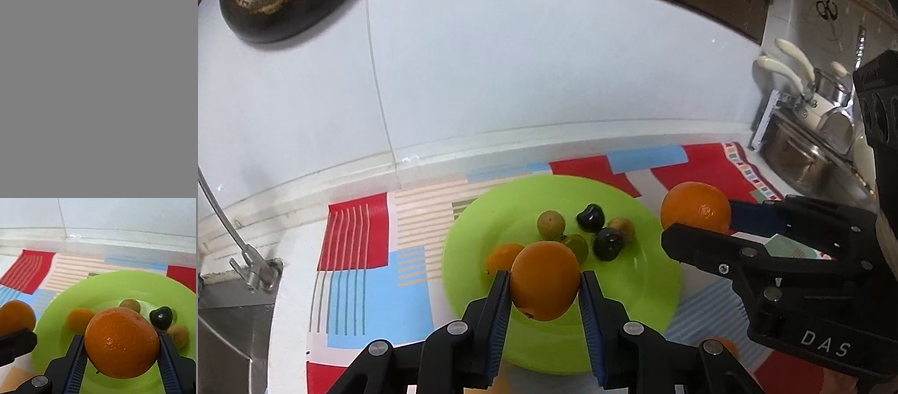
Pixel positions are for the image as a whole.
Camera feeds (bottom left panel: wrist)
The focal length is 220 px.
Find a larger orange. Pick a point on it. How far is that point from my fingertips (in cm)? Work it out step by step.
Where the fingertips would meet: pixel (123, 341), depth ≈ 12.9 cm
Larger orange: pixel (121, 347), depth ≈ 10.2 cm
Forward = object depth − fingertip depth = 10.2 − 12.9 = -2.7 cm
Right of the fingertips ≈ -0.1 cm
Down from the fingertips ≈ -0.4 cm
Straight-line distance = √(forward² + right² + down²) = √((-2.7)² + (-0.1)² + (-0.4)²) = 2.7 cm
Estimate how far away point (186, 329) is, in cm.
23.7
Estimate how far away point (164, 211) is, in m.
0.308
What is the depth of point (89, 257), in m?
0.373
